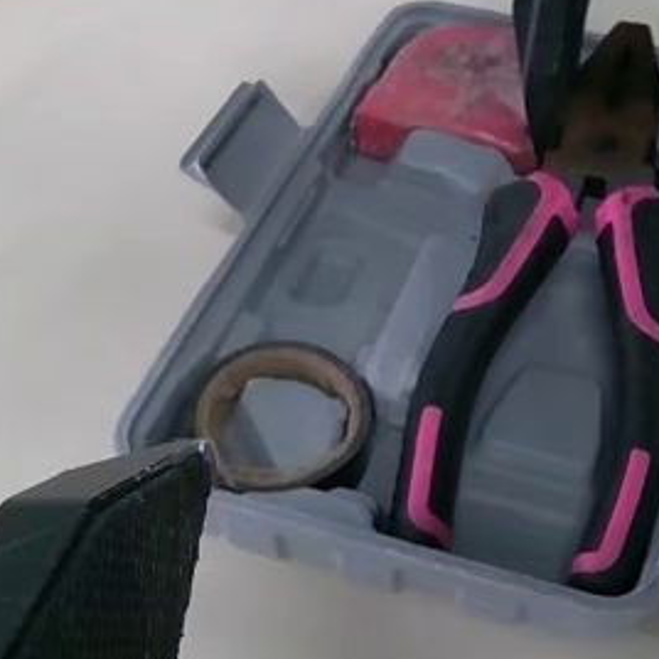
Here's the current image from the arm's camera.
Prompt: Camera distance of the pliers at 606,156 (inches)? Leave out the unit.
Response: 9.7

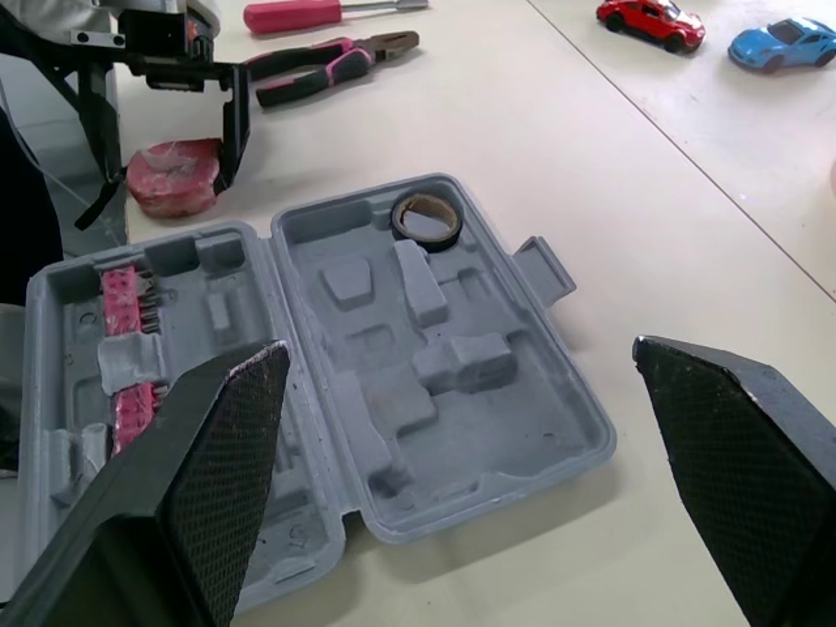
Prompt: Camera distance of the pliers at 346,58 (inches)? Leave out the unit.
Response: 16.3

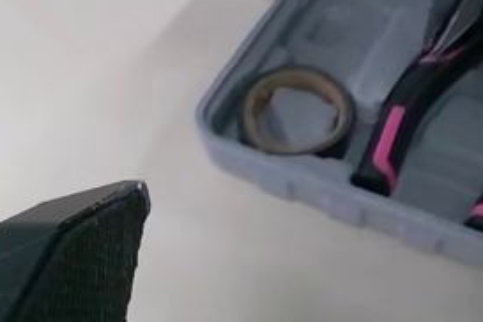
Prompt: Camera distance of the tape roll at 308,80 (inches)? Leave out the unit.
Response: 10.2

